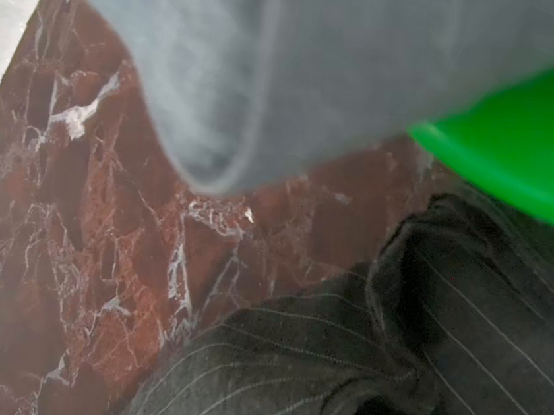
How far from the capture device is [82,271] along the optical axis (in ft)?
1.023

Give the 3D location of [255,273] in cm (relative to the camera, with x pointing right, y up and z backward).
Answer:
(-0.9, -2.9, -21.4)

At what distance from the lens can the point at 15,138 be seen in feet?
1.225

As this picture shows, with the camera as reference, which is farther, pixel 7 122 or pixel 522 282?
pixel 7 122

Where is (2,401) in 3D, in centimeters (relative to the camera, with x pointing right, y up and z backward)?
(-22.0, -14.9, -38.8)

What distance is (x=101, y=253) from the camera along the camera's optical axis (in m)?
0.296

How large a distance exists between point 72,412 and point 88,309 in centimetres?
7.1

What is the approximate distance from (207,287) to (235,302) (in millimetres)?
21

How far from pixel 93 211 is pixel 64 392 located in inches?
4.85

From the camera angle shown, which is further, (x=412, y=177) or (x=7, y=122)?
(x=7, y=122)

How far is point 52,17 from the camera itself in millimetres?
338

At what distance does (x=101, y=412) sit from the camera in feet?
0.973

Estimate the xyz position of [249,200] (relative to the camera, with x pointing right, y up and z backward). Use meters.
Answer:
(-0.012, 0.003, -0.216)

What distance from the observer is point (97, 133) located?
0.301 m

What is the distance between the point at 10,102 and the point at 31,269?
126 millimetres

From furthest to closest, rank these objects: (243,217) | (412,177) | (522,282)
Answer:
(243,217), (412,177), (522,282)

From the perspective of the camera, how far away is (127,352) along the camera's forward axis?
0.279 metres

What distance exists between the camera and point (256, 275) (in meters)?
0.214

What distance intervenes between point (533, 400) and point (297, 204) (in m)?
0.114

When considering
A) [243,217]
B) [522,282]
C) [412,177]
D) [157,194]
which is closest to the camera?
[522,282]

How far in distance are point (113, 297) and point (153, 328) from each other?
4.2cm

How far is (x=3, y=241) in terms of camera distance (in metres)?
0.386
